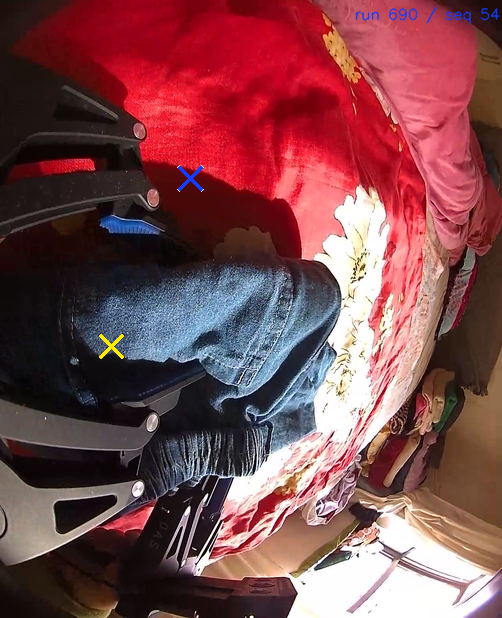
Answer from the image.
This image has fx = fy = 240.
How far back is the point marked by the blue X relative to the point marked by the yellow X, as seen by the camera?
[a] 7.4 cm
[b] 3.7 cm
b
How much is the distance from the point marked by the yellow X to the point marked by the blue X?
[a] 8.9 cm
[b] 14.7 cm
a
